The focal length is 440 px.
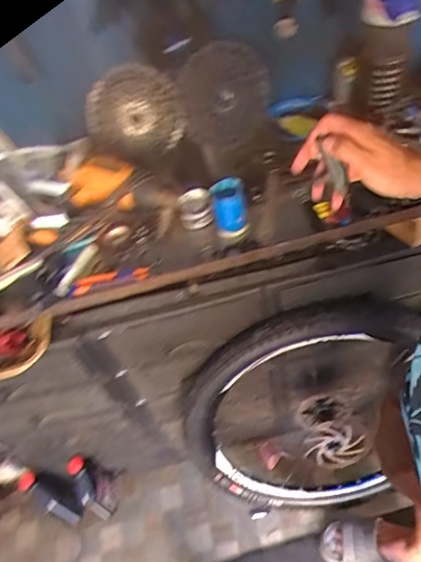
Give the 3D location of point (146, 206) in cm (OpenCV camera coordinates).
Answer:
(-11.9, -13.8, 81.1)

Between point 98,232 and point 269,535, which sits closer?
point 98,232

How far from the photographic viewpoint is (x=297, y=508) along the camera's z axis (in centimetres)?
126.3

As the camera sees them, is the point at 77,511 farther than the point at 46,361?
Yes

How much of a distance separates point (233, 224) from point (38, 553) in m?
1.218

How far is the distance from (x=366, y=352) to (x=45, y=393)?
80.2cm

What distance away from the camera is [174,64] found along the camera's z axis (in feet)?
2.725

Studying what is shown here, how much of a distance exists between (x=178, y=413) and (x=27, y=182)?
27.92 inches

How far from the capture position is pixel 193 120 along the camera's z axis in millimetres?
874

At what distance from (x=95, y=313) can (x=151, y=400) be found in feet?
1.168

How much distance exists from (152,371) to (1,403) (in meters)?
0.332

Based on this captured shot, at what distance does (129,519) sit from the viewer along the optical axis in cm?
134.7

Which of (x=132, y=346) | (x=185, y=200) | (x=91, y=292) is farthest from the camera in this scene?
(x=132, y=346)

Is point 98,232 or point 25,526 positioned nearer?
point 98,232

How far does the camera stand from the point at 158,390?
3.523ft

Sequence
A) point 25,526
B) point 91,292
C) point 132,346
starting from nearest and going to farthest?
1. point 91,292
2. point 132,346
3. point 25,526

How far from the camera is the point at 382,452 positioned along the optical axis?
643mm

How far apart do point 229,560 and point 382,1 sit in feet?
4.552

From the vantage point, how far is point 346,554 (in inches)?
45.81

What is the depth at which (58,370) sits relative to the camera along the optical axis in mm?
893

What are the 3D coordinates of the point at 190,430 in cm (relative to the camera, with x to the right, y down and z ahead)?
(-4.7, 35.3, 103.4)

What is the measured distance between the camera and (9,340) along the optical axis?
79.9cm

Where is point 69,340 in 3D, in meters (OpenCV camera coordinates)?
(-0.271, 0.115, 0.844)
